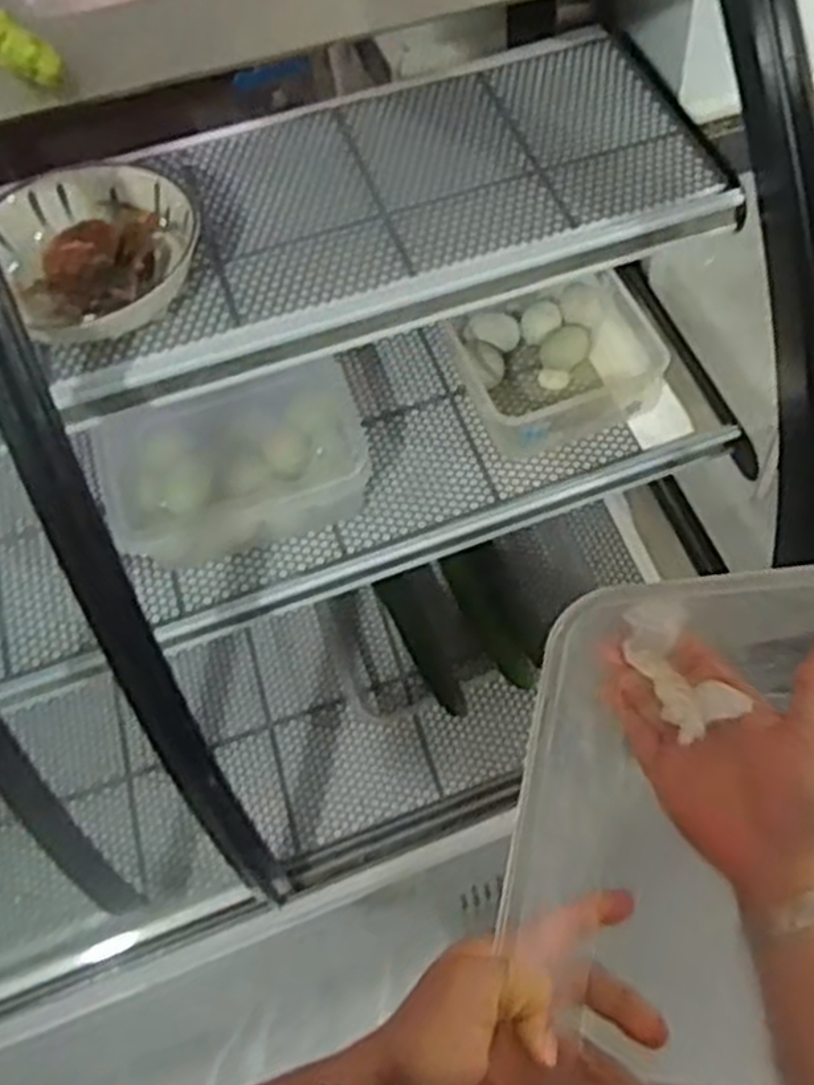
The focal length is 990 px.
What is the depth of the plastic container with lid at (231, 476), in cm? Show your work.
Opposite edges: (105, 504), (366, 433)
Physical span ~ 26.7 cm
Apparent span = sqrt((366 - 105)**2 + (504 - 433)**2) = 270 px
Depth = focal length * physical span / apparent span = 990 * 26.7 / 270 = 97.9 cm
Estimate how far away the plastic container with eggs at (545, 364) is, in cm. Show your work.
Opposite edges: (470, 396), (657, 334)
Physical span ~ 21.4 cm
Apparent span = sqrt((657 - 470)**2 + (396 - 334)**2) = 197 px
Depth = focal length * physical span / apparent span = 990 * 21.4 / 197 = 107.5 cm
